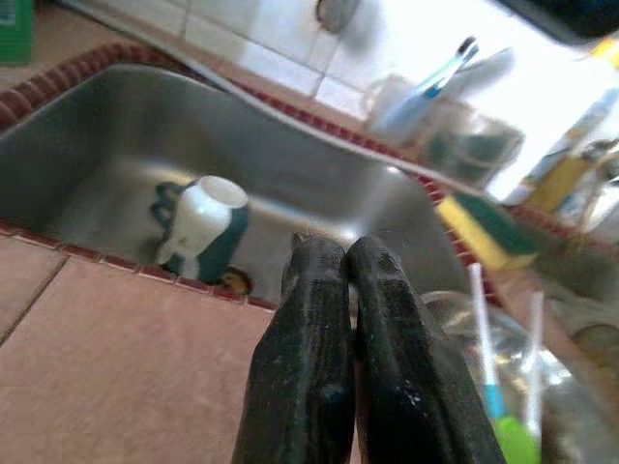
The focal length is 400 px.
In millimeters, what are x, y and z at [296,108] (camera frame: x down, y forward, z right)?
(-156, 498, -18)

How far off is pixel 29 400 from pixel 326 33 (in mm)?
500

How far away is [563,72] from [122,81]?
1.718 feet

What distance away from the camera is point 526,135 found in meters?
0.522

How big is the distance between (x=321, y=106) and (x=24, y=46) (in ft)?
1.129

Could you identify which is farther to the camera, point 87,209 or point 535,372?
point 87,209

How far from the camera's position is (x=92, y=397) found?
0.487 feet

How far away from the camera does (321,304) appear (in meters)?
0.069

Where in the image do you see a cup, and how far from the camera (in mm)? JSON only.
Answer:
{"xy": [207, 223], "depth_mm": 383}

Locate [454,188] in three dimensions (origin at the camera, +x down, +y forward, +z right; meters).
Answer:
(-0.055, 0.512, 0.190)

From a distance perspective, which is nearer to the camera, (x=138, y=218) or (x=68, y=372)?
(x=68, y=372)

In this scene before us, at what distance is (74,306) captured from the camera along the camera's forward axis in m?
0.172

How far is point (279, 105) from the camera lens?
0.482m

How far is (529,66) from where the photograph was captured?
1.766 feet

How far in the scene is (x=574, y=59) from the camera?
19.08 inches

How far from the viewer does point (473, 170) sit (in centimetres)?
49.8

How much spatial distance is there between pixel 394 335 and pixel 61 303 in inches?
6.48

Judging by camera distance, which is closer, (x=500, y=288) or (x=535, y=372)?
(x=535, y=372)
